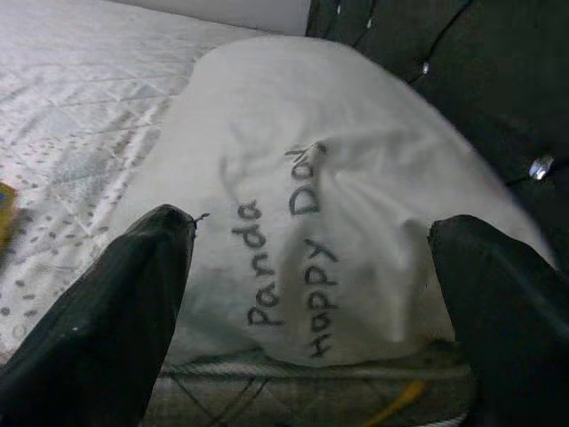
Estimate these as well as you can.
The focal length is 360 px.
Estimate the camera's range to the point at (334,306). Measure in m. about 0.245 m
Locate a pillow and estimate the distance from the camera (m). (330,188), 0.245 m
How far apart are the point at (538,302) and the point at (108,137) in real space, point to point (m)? about 0.569 m
